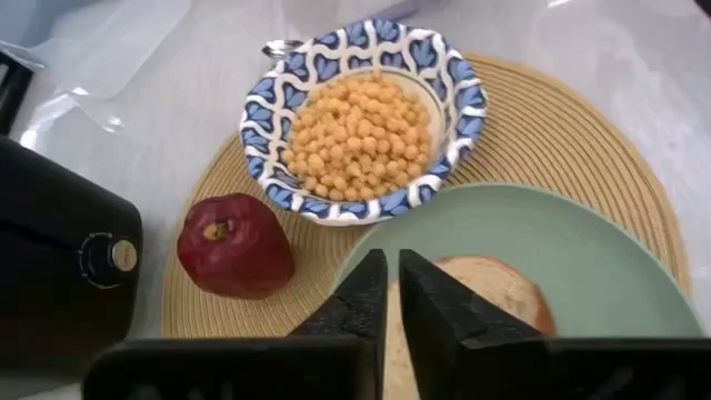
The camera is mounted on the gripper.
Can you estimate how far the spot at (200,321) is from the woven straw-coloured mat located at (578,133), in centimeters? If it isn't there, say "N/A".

32.5

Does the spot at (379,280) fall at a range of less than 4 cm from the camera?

nope

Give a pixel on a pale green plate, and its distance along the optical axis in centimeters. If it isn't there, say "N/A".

(589,267), 22.5 cm

